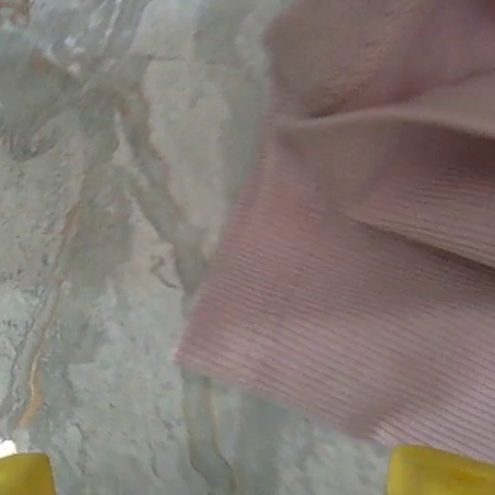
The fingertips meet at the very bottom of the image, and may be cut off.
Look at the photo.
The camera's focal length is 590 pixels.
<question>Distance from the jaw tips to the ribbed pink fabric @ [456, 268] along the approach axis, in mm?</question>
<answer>53 mm</answer>
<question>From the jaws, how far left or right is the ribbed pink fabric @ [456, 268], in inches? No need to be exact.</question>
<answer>2 in to the right</answer>
